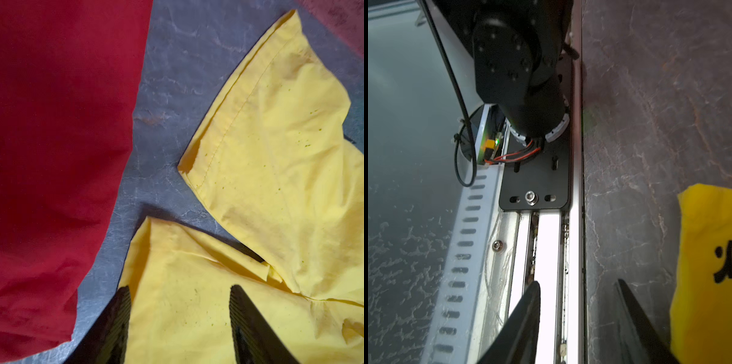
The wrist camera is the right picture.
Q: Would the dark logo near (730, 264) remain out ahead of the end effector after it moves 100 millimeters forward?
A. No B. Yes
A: A
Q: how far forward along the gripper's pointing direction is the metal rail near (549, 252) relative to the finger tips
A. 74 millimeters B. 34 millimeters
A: A
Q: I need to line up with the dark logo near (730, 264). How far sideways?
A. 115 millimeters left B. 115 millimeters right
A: B
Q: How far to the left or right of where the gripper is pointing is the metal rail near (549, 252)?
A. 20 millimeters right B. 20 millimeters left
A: B
